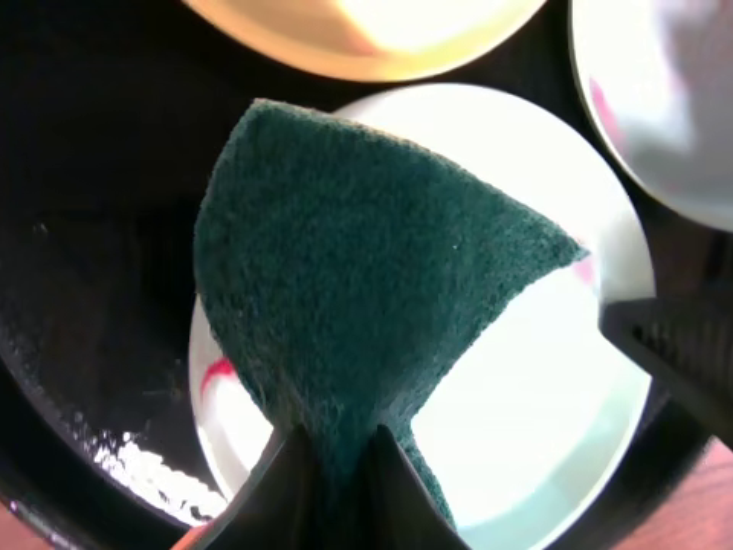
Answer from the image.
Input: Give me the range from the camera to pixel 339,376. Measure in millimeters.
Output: 87 mm.
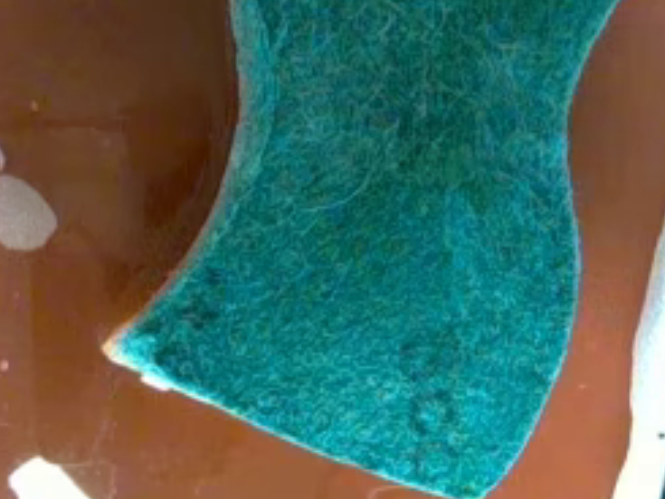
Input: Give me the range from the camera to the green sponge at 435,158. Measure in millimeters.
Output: 132 mm.
